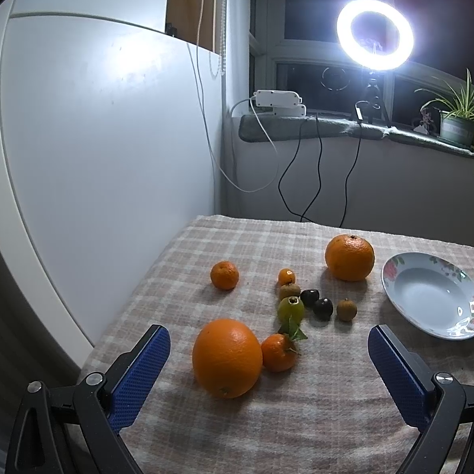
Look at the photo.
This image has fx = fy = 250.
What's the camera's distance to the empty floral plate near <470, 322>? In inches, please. 9.5 in
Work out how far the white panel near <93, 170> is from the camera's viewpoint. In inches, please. 9.2 in
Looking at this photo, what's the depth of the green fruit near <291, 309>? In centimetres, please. 27.7 cm
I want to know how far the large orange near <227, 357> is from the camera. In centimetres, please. 18.5 cm
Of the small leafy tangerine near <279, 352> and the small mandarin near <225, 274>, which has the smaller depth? The small leafy tangerine
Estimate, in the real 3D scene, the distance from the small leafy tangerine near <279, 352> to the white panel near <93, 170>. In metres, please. 0.298 m
